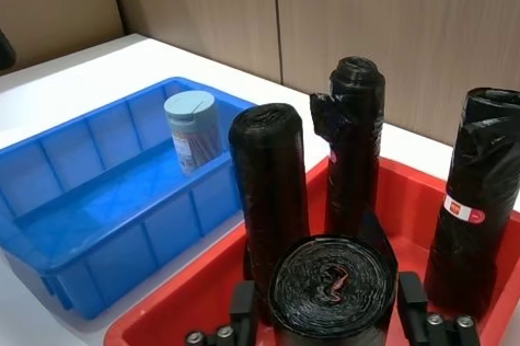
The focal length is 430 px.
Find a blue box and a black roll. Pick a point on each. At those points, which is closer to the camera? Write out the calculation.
Blue box: pixel (69, 211), depth ≈ 41.1 cm
Black roll: pixel (331, 304), depth ≈ 14.3 cm
Compare the depths: 14.3 < 41.1
Closer: black roll
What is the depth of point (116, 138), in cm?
45.4
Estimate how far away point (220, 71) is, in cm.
67.0
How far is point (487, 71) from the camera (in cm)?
43.3
